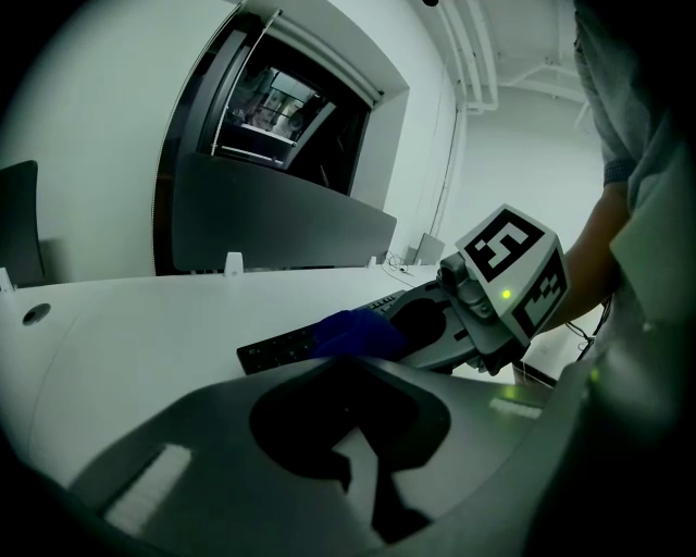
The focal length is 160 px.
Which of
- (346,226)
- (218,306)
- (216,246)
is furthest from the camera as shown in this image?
(346,226)

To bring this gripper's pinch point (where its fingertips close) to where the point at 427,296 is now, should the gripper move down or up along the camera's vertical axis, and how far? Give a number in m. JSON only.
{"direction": "up", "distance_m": 0.033}

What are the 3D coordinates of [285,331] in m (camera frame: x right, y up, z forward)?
(-0.093, -0.083, 0.239)

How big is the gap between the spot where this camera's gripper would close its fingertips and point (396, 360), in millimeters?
54

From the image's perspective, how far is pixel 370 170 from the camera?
791 mm

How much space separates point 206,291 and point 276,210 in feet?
0.784

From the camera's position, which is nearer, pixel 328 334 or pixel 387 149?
pixel 328 334

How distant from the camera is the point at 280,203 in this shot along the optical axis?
14.27 inches

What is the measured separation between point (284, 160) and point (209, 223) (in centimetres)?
158.4

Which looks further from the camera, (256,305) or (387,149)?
(387,149)

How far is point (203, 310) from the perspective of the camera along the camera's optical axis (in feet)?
0.719

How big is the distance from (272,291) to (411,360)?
30.8cm

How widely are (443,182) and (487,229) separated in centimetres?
172.9

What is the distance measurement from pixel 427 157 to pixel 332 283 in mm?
1171

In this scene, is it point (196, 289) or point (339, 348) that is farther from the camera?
point (196, 289)

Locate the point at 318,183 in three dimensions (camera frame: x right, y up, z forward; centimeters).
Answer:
(-18.6, 62.9, 100.2)

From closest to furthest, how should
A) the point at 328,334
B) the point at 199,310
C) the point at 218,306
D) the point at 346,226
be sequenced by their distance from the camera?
1. the point at 328,334
2. the point at 199,310
3. the point at 218,306
4. the point at 346,226

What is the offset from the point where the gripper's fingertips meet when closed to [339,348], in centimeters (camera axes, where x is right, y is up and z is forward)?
(-1.3, -0.5, 1.9)

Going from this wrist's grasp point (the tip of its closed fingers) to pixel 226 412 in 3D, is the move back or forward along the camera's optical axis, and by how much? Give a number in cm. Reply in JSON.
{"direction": "back", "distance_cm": 7.3}

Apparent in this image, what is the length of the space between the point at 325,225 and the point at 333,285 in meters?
0.185

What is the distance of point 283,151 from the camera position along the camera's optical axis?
1.338 m

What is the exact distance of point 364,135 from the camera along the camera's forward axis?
0.775 meters

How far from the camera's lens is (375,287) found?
1.734 feet

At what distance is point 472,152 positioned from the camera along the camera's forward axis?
126.4 cm

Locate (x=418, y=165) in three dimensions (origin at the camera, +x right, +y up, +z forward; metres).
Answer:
(0.459, 0.712, 0.882)

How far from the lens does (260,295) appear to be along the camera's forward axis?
0.313m

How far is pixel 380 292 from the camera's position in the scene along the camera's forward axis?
1.635 feet
